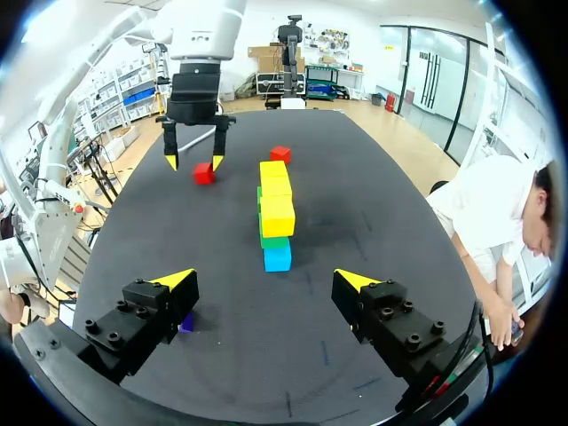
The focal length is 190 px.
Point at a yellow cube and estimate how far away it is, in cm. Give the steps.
Location: (277, 209)
Edge pixels: (276, 196), (279, 236)
Span in pixels = √((279 - 276)² + (236 - 196)²) = 40 px
Physical span ≈ 3.9 cm
Distance = focal length · physical span / span in pixels = 190 · 3.9 / 40 = 18.5 cm
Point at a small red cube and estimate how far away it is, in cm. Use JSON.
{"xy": [279, 154], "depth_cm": 35.6}
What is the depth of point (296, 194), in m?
0.314
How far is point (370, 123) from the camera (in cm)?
253.0
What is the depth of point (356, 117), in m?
2.666
